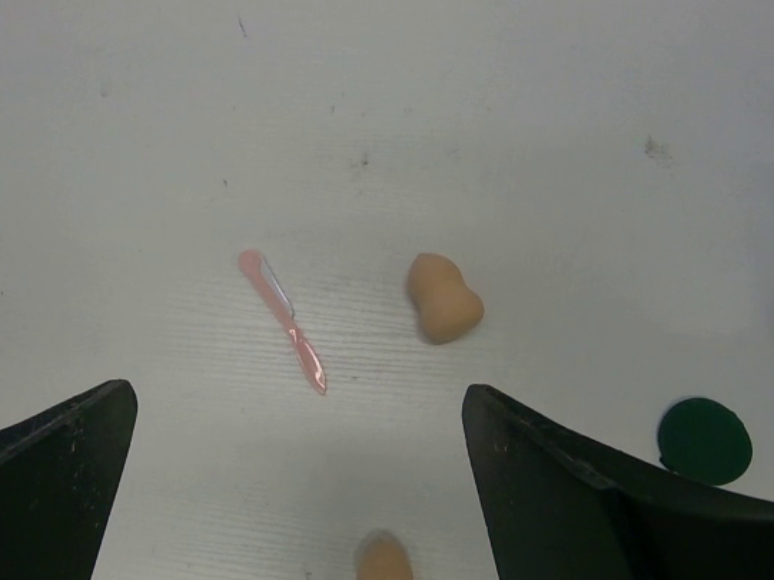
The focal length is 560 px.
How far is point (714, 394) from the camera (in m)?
0.342
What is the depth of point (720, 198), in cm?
35.8
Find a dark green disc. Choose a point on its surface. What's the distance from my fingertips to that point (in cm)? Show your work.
Where the fingertips would meet: pixel (298, 393), depth ≈ 14.9 cm
Dark green disc: pixel (704, 441), depth ≈ 33.4 cm
Forward = object depth − fingertip depth = 33.4 − 14.9 = 18.5 cm
Right of the fingertips ≈ 23.9 cm
Down from the fingertips ≈ 5.1 cm
Distance = √(forward² + right² + down²) = √(18.5² + 23.9² + 5.1²) = 30.7 cm
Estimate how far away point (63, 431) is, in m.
0.109
